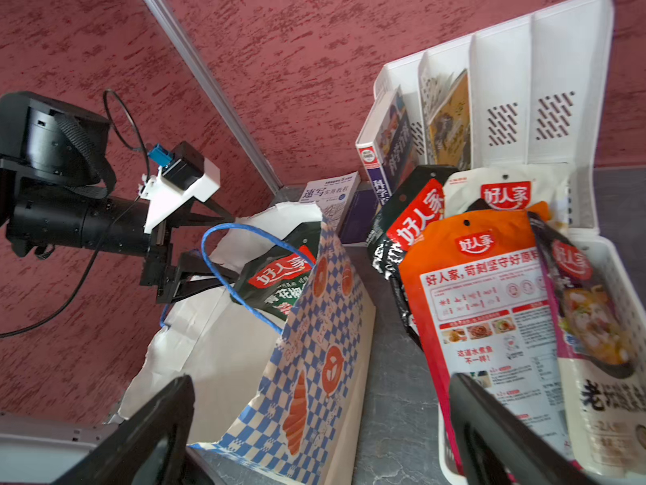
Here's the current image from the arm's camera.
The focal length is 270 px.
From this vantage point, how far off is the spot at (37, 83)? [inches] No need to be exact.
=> 21 inches
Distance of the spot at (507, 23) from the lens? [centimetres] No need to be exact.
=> 44 centimetres
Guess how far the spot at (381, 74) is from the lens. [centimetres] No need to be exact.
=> 54 centimetres
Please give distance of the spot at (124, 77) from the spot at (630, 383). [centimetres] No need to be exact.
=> 101 centimetres
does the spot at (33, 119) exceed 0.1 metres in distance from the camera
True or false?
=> true
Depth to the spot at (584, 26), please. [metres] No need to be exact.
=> 0.40 metres
